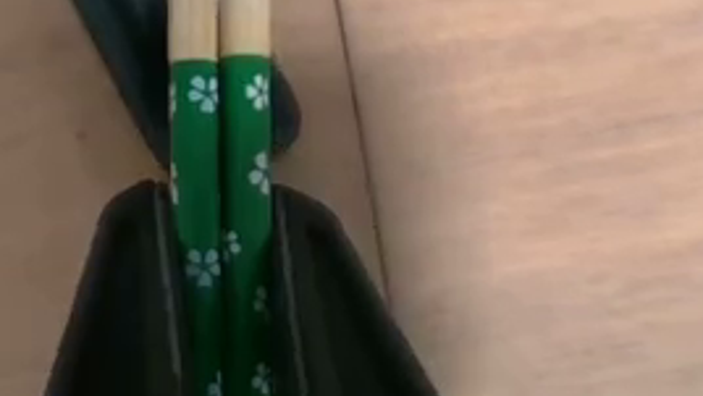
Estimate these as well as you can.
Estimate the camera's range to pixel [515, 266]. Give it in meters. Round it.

Close to 0.16 m.

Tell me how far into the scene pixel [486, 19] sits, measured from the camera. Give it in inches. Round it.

The camera is 6 in from pixel [486, 19].

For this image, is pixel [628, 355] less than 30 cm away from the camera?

yep

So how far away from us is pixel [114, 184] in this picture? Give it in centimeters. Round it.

Around 14 cm.

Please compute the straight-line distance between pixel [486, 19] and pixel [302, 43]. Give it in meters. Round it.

It's about 0.03 m.

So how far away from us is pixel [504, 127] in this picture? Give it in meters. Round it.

Approximately 0.16 m.

